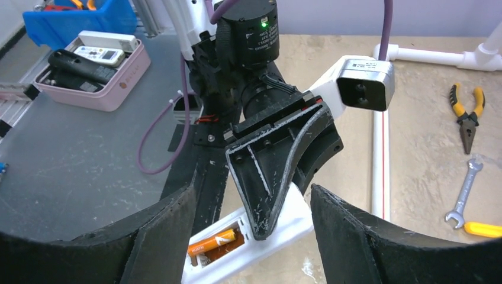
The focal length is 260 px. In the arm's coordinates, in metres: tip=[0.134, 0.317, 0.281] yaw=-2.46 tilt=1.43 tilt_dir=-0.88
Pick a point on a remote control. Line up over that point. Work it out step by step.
Remote control: at (291, 224)
Spot straight below the gripper: (259, 227)
Error right in the picture ≈ 0.025 m
Error up in the picture ≈ 0.003 m
Picture right, in the arm's axes = (cos(yaw), sin(yaw)) = (cos(-2.46), sin(-2.46)) = (-0.777, -0.630)
Picture up, in the arm's axes = (-sin(yaw), cos(yaw)) = (0.630, -0.777)
Move = error right × picture right + error up × picture up = 0.025 × (-0.777, -0.630) + 0.003 × (0.630, -0.777) = (-0.018, -0.018) m
Target = tip + move = (0.134, 0.317) + (-0.018, -0.018) = (0.116, 0.299) m
Distance to move = √((-0.018)² + (-0.018)²) = 0.025 m
Lined up before moving (within 0.02 m)? 0.025 ≥ 0.02, so no
